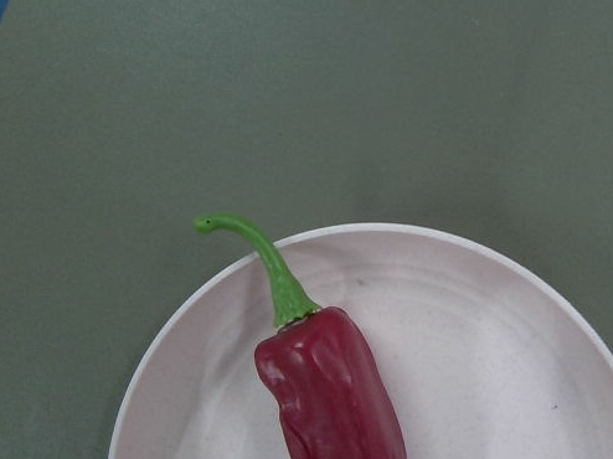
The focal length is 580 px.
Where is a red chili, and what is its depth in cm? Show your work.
Pixel: (318, 366)
Endpoints: (268, 387), (369, 350)
Apparent size = √((369 − 268)² + (387 − 350)²) = 108 px
True size ≈ 3.9 cm
Depth = focal length × true size ÷ apparent size = 580 × 3.9 ÷ 108 = 20.9 cm
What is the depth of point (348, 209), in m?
0.24
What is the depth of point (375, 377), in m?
0.21
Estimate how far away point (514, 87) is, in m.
0.24
